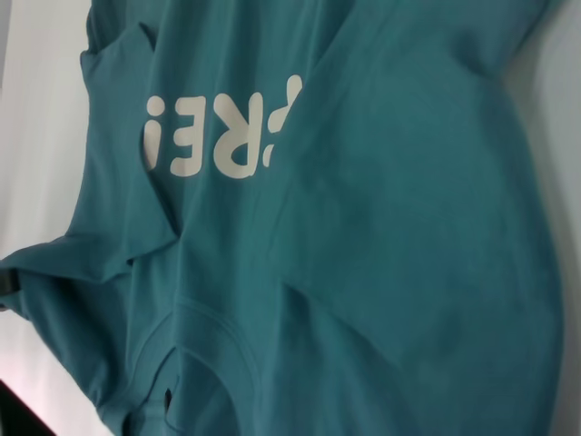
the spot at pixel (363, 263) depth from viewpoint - 25.2cm.
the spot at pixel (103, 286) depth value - 45.6cm.
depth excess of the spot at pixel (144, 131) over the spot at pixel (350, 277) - 15.9cm.
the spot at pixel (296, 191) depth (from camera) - 27.9cm.
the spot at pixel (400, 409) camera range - 23.5cm.
